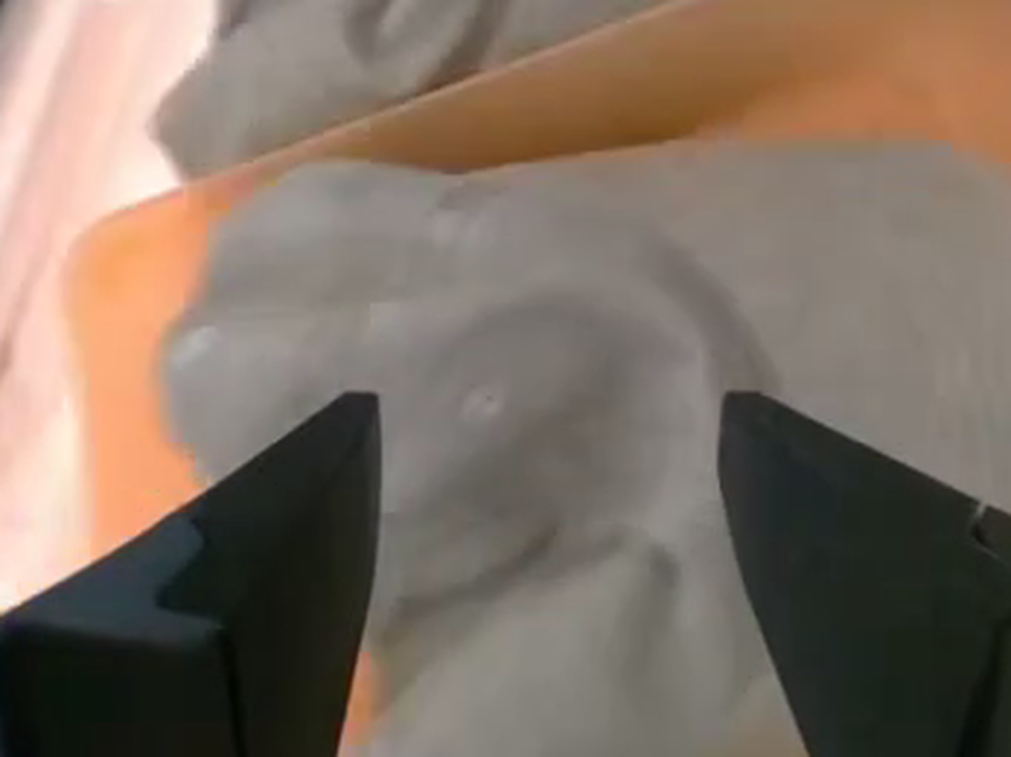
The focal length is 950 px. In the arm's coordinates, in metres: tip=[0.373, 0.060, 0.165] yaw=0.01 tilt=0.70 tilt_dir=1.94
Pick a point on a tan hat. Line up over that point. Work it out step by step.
Tan hat: pixel (665, 374)
Spot straight below the gripper: (632, 486)
Offset right in the image ≈ 0.007 m
Offset up in the image ≈ 0.019 m
Image right, in the arm's axes = (cos(yaw), sin(yaw)) = (cos(0.01), sin(0.01)) = (1.000, 0.010)
Image up, in the arm's axes = (-sin(yaw), cos(yaw)) = (-0.010, 1.000)
Move = offset right × image right + offset up × image up = 0.007 × (1.000, 0.010) + 0.019 × (-0.010, 1.000) = (0.007, 0.019) m
Goal = tip + move = (0.373, 0.060) + (0.007, 0.019) = (0.380, 0.079) m
Length of the move = √(0.007² + 0.019²) = 0.02025 m
Already lined up (within 0.02 m)? 0.02025 ≥ 0.02, so no
